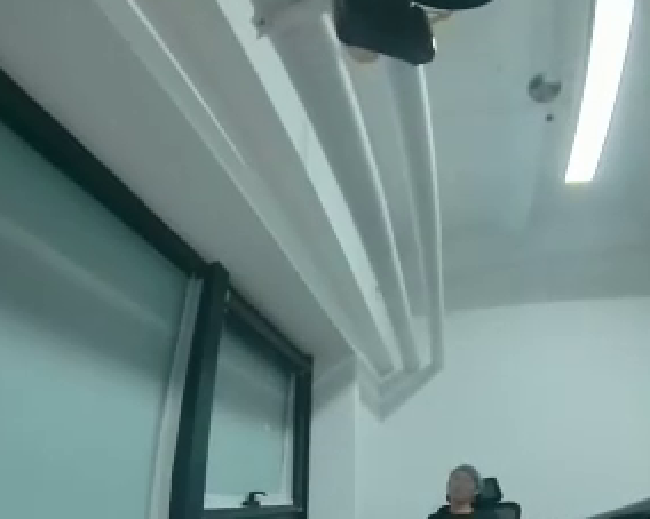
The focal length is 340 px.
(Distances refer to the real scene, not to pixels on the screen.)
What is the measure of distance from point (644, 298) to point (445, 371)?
193.5cm

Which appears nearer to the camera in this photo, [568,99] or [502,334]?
[568,99]

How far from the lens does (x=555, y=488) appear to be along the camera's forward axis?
181.2cm

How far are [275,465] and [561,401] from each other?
2.202m

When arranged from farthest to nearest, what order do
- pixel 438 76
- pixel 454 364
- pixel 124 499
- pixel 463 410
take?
pixel 454 364, pixel 463 410, pixel 438 76, pixel 124 499

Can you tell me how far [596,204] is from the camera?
8.823ft

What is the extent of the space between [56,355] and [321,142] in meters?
0.930

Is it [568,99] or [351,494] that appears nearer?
[351,494]

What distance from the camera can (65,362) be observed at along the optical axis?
26.68 inches

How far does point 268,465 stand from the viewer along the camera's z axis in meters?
1.363

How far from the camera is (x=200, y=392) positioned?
0.963 metres

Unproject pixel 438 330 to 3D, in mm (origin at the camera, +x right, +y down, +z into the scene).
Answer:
(733, 428, 2152)

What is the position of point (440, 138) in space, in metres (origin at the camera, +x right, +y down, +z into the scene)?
(0.774, -0.861, 2.431)

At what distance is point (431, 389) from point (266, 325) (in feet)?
5.493

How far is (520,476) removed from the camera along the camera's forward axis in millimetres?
1940

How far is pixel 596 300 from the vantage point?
2.559 metres

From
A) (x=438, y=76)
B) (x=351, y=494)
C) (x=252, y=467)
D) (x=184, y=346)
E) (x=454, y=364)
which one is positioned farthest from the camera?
(x=454, y=364)

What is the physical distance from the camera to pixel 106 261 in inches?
35.21

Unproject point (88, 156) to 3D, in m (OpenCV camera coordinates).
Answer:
(-0.605, -0.307, 0.851)

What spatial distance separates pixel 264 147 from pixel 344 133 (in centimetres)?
25.7

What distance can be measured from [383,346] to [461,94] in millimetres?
1719

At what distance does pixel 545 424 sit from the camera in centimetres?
211.1

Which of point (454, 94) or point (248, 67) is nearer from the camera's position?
point (248, 67)
